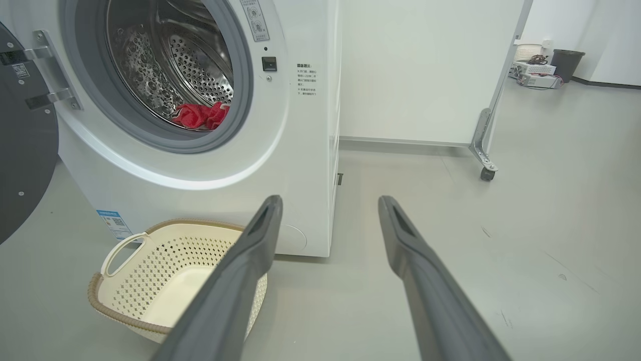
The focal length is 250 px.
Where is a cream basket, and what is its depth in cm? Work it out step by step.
Pixel: (141, 295)
Endpoints: (117, 321), (192, 219)
Apparent size = √((192 − 117)² + (321 − 219)²) = 127 px
Real size ≈ 21.4 cm
Distance from the camera = focal length × real size / apparent size = 250 × 21.4 / 127 = 42.1 cm
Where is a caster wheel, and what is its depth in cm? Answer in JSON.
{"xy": [486, 173], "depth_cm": 87.0}
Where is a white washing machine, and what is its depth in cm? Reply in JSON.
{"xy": [141, 56], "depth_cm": 59.7}
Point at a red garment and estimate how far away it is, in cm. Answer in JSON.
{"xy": [197, 114], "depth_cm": 48.4}
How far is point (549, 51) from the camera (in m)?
2.185
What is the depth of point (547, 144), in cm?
111.7
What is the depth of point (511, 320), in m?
0.474
